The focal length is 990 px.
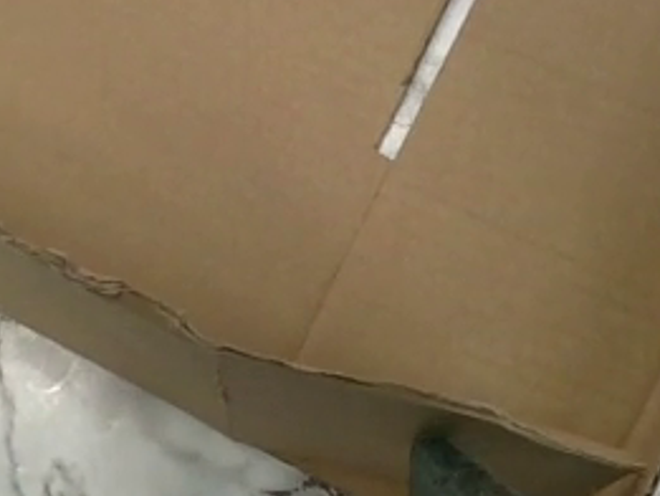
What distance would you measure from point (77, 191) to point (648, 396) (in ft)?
0.372

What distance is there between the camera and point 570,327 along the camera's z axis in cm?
18.2

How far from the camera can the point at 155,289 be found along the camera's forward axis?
0.190 meters

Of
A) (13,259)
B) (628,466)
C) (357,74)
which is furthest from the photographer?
(357,74)

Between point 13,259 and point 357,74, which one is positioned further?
point 357,74

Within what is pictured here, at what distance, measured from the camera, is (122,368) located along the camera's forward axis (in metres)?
0.185

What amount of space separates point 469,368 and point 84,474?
7.7cm

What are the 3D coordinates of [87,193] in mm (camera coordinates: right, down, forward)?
(-48, -11, 194)

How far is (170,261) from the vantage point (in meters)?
0.190

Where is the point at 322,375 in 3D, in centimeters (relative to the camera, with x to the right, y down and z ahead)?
(-0.1, 1.8, 14.1)

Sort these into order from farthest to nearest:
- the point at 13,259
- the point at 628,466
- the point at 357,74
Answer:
the point at 357,74, the point at 13,259, the point at 628,466

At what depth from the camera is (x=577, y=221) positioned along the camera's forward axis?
186 millimetres

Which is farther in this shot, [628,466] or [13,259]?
[13,259]

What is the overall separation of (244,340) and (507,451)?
6.1 cm

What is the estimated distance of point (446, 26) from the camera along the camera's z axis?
0.639 feet

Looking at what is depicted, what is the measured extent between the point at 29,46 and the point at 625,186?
11.8cm

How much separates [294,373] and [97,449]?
2.53 inches

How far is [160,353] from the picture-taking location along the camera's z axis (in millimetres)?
169

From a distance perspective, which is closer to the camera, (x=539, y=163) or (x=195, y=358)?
(x=195, y=358)

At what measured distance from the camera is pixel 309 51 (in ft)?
0.641

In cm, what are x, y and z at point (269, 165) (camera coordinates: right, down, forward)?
(-1.2, -1.5, 19.2)

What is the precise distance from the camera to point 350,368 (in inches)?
7.25
